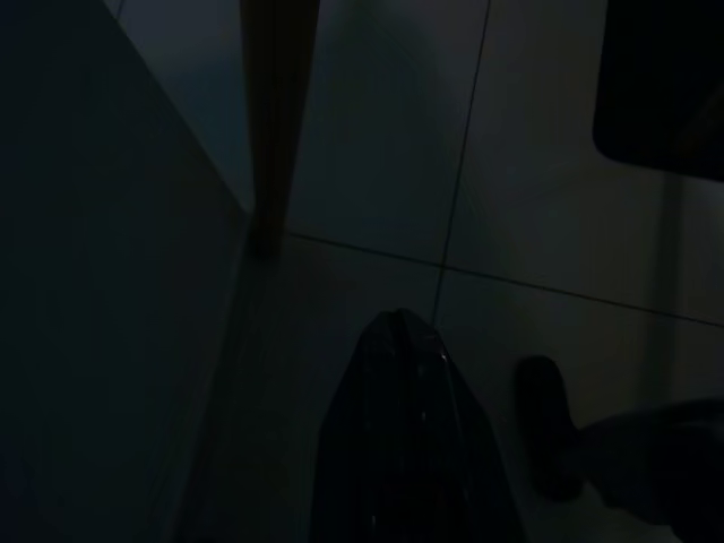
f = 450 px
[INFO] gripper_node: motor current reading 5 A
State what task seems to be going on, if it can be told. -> Unclear; the gripper is just pointed at the floor.
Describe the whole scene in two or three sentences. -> A very dark view looks down on a tiled floor, with a dark, tapered gripper reaching in from the bottom. An upright wooden post stands near the upper left beside a large flat surface, and a black object with a rounded corner is at the upper right. Part of a person, with a dark shoe, can be seen at the lower right.
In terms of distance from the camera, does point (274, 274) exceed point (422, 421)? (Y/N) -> Y
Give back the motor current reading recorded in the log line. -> 5 A
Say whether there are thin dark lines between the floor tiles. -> Yes, there are.
